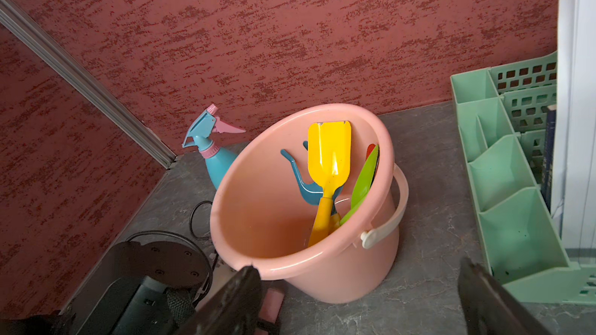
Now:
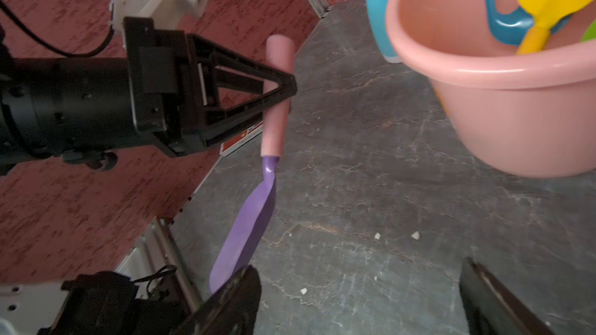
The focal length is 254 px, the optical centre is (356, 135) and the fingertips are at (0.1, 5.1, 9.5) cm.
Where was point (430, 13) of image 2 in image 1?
[249, 204]
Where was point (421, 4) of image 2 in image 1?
[238, 202]
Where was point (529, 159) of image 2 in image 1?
[345, 292]
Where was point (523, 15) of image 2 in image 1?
[318, 187]
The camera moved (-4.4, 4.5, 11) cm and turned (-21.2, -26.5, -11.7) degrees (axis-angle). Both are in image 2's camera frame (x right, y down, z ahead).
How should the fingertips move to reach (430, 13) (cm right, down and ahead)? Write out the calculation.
Match in image 1: (249, 204)
Lens distortion: small, but non-square pixels can throw off triangulation
Depth ≈ 24.7 cm
Right of the camera ≈ 7.2 cm
Down from the camera ≈ -11.1 cm
Offset = (right, down, depth) - fingertips = (7.2, -11.1, 24.7) - (0.1, 5.1, 9.5) = (7.1, -16.2, 15.2) cm
Would closing now pinch that exact spot? no
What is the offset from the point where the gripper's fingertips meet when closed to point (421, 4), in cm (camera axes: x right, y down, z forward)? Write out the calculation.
Match in image 1: (238, 202)
Lens distortion: small, but non-square pixels can throw off triangulation
Depth ≈ 23.9 cm
Right of the camera ≈ 6.2 cm
Down from the camera ≈ -11.5 cm
Offset = (right, down, depth) - fingertips = (6.2, -11.5, 23.9) - (0.1, 5.1, 9.5) = (6.1, -16.6, 14.4) cm
Would closing now pinch that exact spot? no
